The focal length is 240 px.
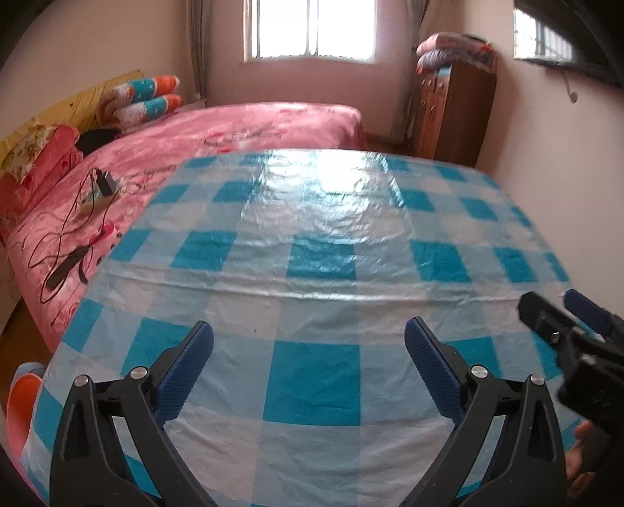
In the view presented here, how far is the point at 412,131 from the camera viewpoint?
6.087 feet

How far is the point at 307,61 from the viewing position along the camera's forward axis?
184.8 centimetres

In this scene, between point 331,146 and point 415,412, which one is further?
point 331,146

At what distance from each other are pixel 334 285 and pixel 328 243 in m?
0.049

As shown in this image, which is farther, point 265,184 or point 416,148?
point 416,148

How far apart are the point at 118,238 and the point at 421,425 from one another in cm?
56.2

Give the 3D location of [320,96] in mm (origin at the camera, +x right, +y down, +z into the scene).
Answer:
(127, -1636, 2078)

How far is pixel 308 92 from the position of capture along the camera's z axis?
2.074 meters

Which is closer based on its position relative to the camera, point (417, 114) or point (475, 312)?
point (475, 312)

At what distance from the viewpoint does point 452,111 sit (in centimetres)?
101.4

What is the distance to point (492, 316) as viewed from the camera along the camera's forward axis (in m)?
0.155

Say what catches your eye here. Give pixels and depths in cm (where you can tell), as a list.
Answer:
- wooden cabinet [452, 113]: 102.1 cm
- charger [105, 181]
- table [312, 249]: 21.4 cm
- bed [242, 129]: 85.4 cm
- window [312, 29]

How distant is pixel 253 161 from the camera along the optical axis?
0.366 m

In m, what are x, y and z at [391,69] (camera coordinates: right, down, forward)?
(0.806, -1.802, 1.702)

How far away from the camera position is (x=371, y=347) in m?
0.147

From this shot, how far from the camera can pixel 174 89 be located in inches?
58.43

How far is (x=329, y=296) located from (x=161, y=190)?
30.6cm

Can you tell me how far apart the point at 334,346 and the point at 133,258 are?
8.59 inches
